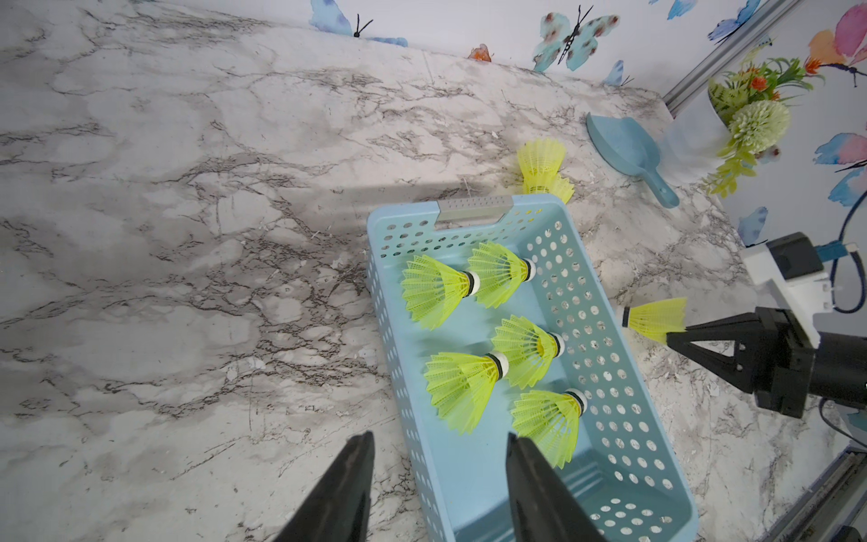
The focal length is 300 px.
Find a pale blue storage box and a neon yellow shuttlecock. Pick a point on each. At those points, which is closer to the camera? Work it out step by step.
Pale blue storage box: at (624, 478), depth ≈ 28.7 cm
Neon yellow shuttlecock: at (462, 377), depth ≈ 26.0 cm
Compare the depths: 26.0 < 28.7
Closer: neon yellow shuttlecock
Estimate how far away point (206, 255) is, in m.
0.259
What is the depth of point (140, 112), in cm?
28.0
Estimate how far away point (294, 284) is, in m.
0.276
